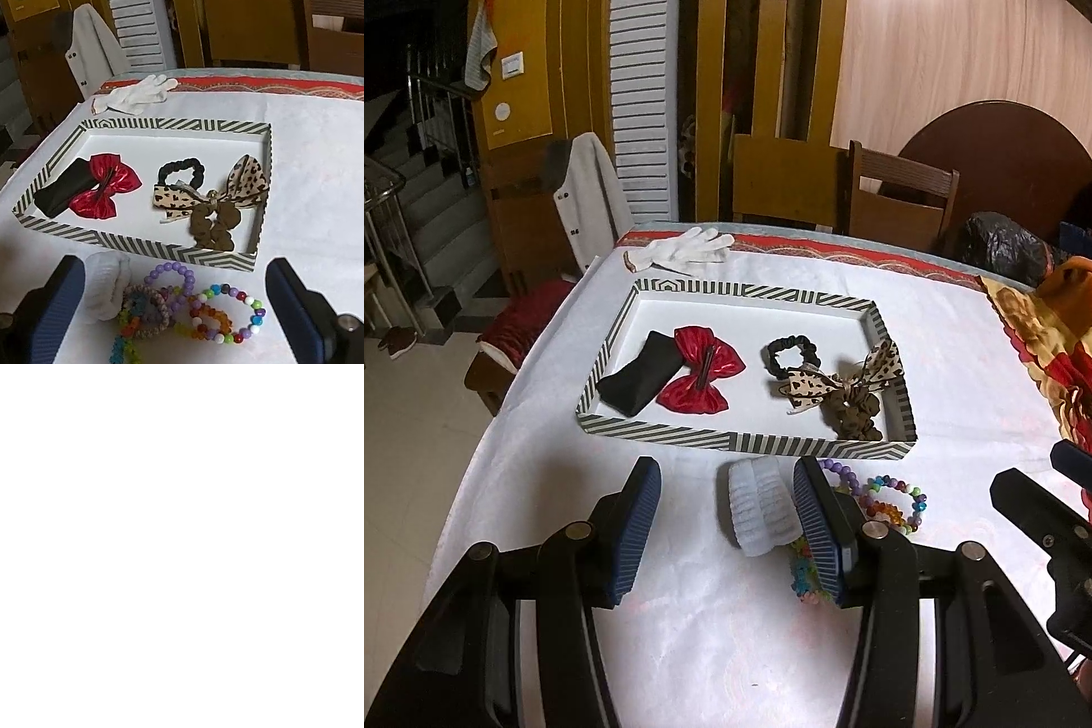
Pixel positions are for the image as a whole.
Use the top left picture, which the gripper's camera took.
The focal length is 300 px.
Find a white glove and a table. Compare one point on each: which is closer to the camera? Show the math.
White glove: at (137, 92), depth ≈ 63.2 cm
Table: at (357, 200), depth ≈ 33.9 cm
Depths: 33.9 < 63.2
Closer: table
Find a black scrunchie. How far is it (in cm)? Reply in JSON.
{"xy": [180, 166], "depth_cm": 43.0}
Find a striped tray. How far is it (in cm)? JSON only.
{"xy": [137, 246], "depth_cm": 32.4}
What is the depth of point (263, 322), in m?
0.258
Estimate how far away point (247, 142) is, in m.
0.452
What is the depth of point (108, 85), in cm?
71.8
